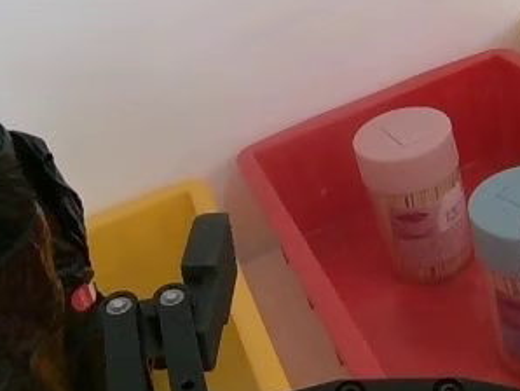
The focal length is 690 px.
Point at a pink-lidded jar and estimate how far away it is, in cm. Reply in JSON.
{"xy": [407, 156], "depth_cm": 33.1}
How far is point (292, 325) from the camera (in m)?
0.378
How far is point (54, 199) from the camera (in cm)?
27.1
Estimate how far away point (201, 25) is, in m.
0.377
